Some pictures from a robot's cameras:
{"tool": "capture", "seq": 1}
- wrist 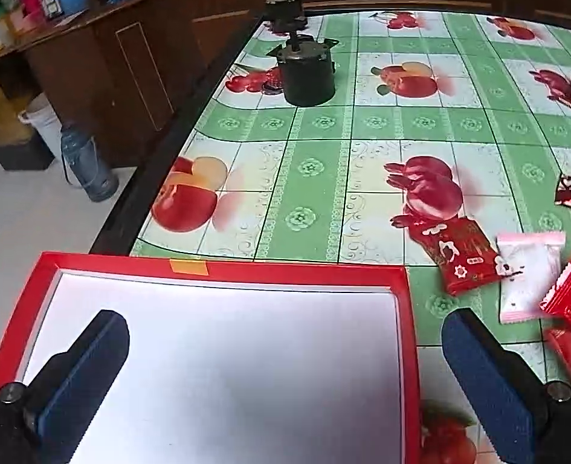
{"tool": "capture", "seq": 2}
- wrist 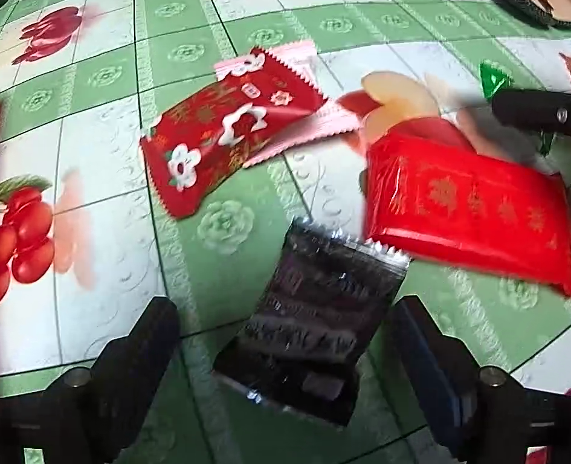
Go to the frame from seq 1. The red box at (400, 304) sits 21 cm from the camera.
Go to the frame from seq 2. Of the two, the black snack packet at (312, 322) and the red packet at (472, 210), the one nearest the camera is the black snack packet.
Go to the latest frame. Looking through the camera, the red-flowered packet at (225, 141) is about 14 cm away.
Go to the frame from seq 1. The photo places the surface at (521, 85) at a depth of 36 cm.
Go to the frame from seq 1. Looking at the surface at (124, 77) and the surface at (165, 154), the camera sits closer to the surface at (165, 154).
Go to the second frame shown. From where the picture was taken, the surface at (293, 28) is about 22 cm away.
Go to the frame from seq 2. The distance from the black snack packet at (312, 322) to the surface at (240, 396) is 4 cm.
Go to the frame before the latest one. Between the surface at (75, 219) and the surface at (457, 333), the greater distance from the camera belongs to the surface at (75, 219).
